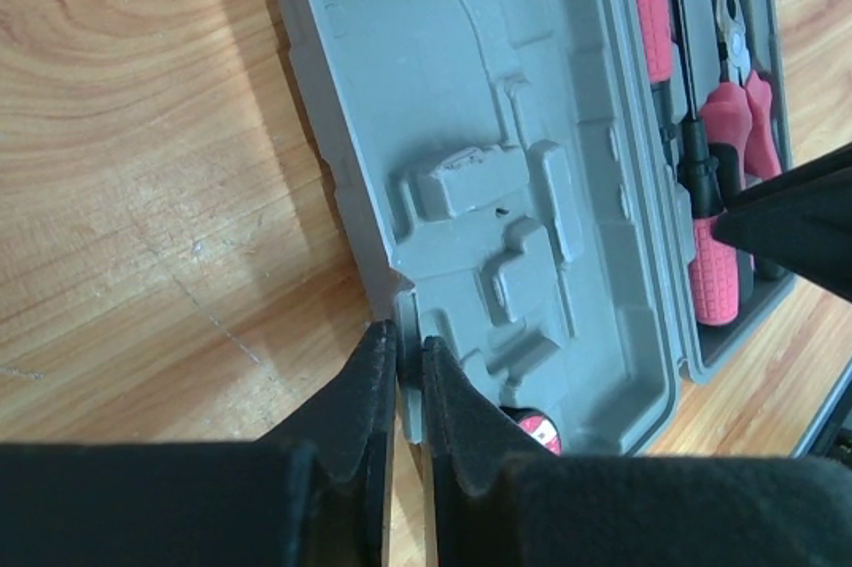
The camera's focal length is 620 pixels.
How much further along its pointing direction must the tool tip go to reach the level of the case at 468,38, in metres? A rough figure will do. Around 0.10 metres forward.
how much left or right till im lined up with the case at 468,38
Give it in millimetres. 16 millimetres to the right.
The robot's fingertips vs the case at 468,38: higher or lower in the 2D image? The robot's fingertips are lower in the 2D image.
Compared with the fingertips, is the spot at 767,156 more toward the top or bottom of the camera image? The spot at 767,156 is nearer the top of the camera image than the fingertips.
